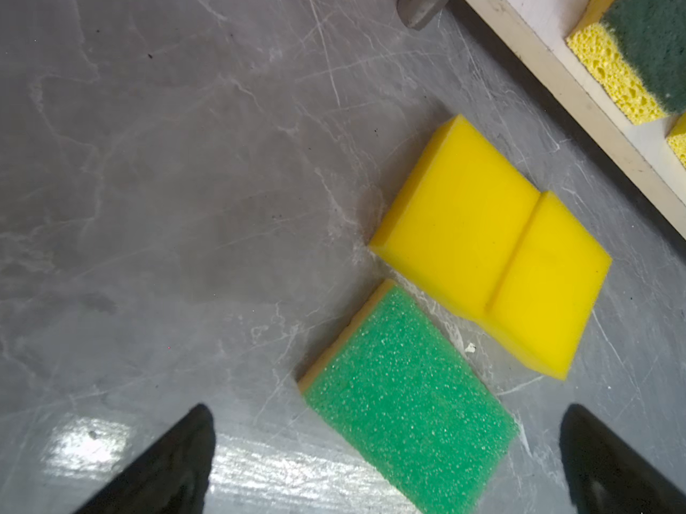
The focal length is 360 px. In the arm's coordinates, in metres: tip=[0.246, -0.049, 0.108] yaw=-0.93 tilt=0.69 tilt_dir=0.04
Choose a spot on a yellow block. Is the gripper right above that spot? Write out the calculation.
Yellow block: pixel (485, 243)
Spot straight below the gripper: (303, 346)
Error right in the image: about 0.096 m
Error up in the image: about 0.049 m
Image right, in the arm's axes = (cos(yaw), sin(yaw)) = (cos(-0.93), sin(-0.93)) = (0.598, -0.802)
Image up, in the arm's axes = (-sin(yaw), cos(yaw)) = (0.802, 0.598)
Move = error right * image right + error up * image up = 0.096 * (0.598, -0.802) + 0.049 * (0.802, 0.598) = (0.097, -0.048) m
Goal = tip + move = (0.246, -0.049) + (0.097, -0.048) = (0.343, -0.097) m
Length of the move = sqrt(0.097^2 + (-0.048)^2) = 0.108 m
Lined up (within 0.02 m)? 0.108 >= 0.02, so no
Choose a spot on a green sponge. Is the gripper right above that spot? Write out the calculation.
Green sponge: pixel (393, 387)
Spot straight below the gripper: (303, 346)
Error right in the image: about 0.041 m
Error up in the image: about -0.020 m
Image right, in the arm's axes = (cos(yaw), sin(yaw)) = (cos(-0.93), sin(-0.93)) = (0.598, -0.802)
Image up, in the arm's axes = (-sin(yaw), cos(yaw)) = (0.802, 0.598)
Move = error right * image right + error up * image up = 0.041 * (0.598, -0.802) + (-0.020) * (0.802, 0.598) = (0.008, -0.045) m
Goal = tip + move = (0.246, -0.049) + (0.008, -0.045) = (0.254, -0.094) m
Length of the move = sqrt(0.008^2 + (-0.045)^2) = 0.046 m
Lined up (within 0.02 m)? 0.046 >= 0.02, so no
